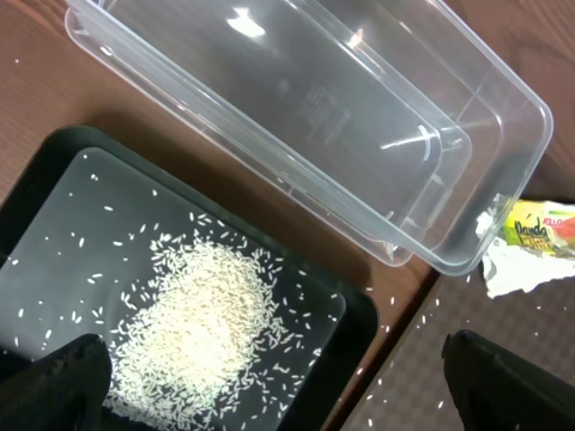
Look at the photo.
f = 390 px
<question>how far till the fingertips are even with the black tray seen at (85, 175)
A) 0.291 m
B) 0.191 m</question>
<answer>B</answer>
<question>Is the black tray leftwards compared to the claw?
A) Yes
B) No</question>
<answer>A</answer>
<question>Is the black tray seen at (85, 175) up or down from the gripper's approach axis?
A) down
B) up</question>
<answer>A</answer>
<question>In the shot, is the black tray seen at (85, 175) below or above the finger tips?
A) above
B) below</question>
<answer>A</answer>
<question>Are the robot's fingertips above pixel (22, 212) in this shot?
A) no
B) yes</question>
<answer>A</answer>
